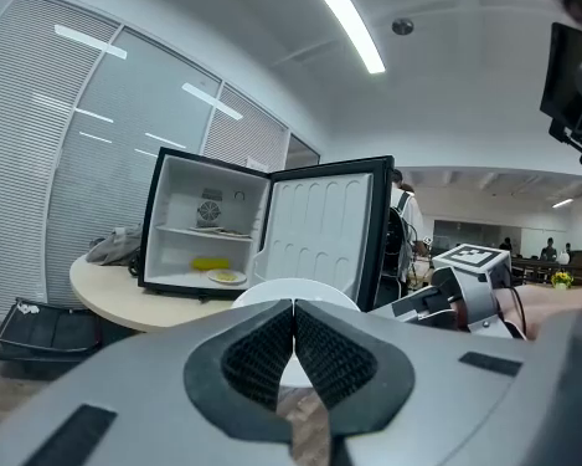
I'm checking: the spot at pixel <210, 62> further than 70 cm from the camera?

Yes

Nearer to camera: the spot at pixel <380, 223>, or the spot at pixel <291, 41>?

The spot at pixel <380, 223>

How far into the scene is the spot at pixel <286, 323>, counting from the camera in centimetres?

10 cm

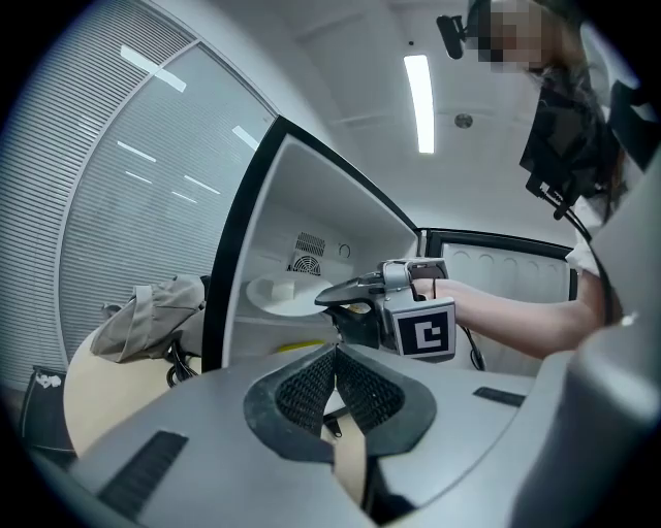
I'm checking: the spot at pixel <197, 319> further than 10 cm from the camera?

Yes

Nearer to camera: the spot at pixel <404, 175>, or the spot at pixel <455, 240>?

The spot at pixel <455, 240>

How far into the scene is the spot at pixel <325, 312>, counting from the camera in centimetres?

23 cm

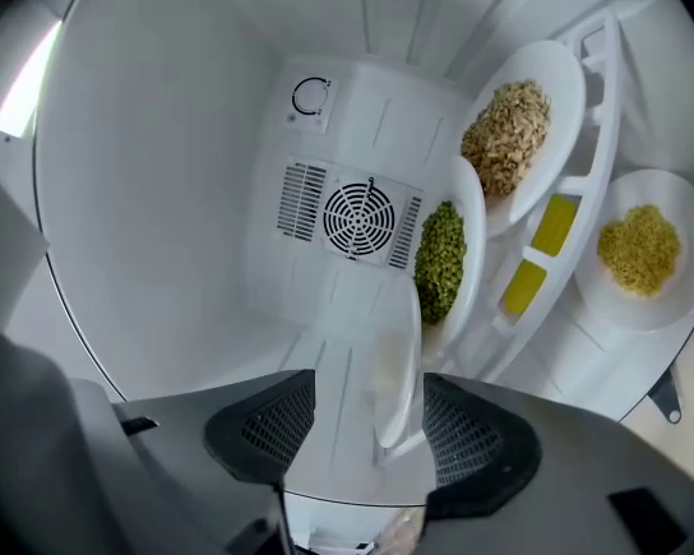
I'm checking: the spot at pixel <509, 313> further than 41 cm from the camera?

No

Nearer to camera: the spot at pixel <262, 120>, or the spot at pixel <513, 304>?

The spot at pixel <262, 120>

How far into the scene is the spot at pixel <513, 214>, counting from the camera in centimetres?

7 cm

